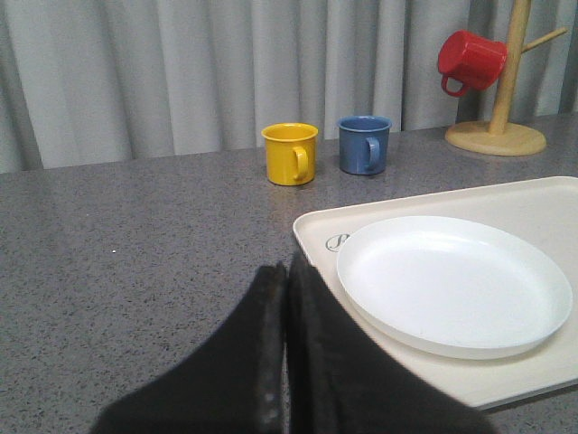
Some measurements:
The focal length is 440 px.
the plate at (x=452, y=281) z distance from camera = 394 mm
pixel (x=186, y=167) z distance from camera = 689 mm
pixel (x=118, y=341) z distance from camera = 346 mm
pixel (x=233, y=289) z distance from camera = 400 mm
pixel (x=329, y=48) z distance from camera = 734 mm
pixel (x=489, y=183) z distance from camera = 595 mm
